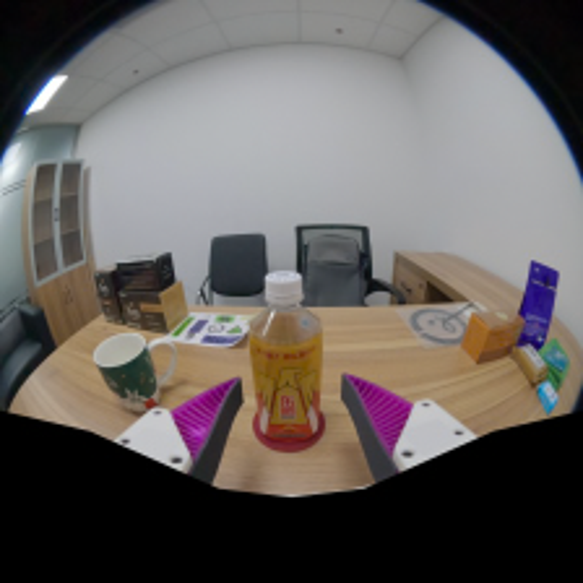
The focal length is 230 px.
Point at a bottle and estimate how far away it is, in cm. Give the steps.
Position in the image: (287, 376)
Edge pixels: (251, 357), (321, 357)
Size in pixels = 321 − 251 = 70 px
True size ≈ 5.6 cm
Depth = focal length × true size ÷ size in pixels = 230 × 5.6 ÷ 70 = 18.4 cm
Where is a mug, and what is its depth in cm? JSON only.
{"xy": [126, 368], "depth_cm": 20.1}
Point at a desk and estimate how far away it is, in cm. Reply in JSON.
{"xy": [391, 352], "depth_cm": 37.6}
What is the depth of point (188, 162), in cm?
142.7
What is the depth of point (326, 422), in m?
0.245
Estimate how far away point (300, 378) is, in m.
0.172
